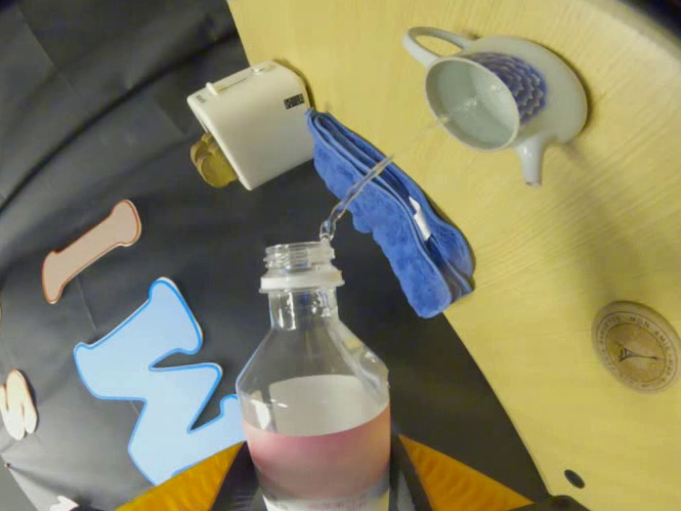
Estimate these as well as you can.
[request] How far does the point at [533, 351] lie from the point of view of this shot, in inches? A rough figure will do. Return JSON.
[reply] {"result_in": 15}
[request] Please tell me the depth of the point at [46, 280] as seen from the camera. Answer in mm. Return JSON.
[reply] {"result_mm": 557}
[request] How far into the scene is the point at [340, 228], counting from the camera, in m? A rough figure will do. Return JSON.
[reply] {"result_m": 0.57}
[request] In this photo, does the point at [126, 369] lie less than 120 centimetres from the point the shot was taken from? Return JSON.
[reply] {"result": true}
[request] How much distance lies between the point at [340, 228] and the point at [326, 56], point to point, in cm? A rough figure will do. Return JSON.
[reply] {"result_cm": 33}
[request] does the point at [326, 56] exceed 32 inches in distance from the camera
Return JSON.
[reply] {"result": false}
